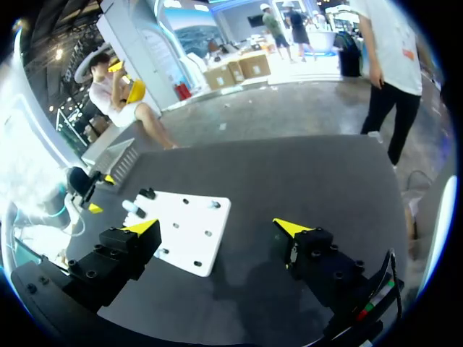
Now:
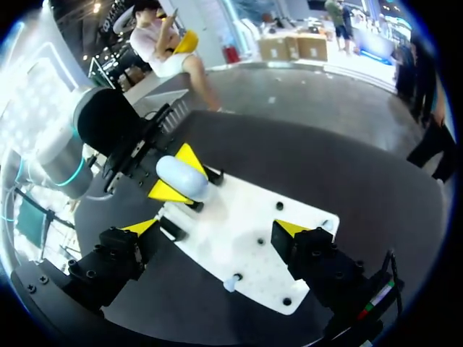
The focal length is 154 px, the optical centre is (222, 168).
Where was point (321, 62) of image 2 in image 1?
[265, 77]
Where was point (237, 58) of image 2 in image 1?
[189, 94]
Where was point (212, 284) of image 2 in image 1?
[155, 264]
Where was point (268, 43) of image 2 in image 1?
[214, 73]
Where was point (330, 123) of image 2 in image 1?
[278, 131]
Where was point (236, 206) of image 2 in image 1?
[164, 209]
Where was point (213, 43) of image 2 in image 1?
[164, 83]
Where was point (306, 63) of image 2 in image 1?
[251, 82]
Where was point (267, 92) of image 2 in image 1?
[218, 120]
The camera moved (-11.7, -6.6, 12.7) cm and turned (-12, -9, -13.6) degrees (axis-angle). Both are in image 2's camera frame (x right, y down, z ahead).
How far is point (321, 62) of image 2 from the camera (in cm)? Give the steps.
In image 1: (265, 77)
Lens distortion: too large to triangulate
Depth by eye ≈ 173.1 cm
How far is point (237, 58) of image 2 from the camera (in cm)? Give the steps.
In image 1: (189, 94)
Lens distortion: too large to triangulate
Depth by eye ≈ 270.6 cm
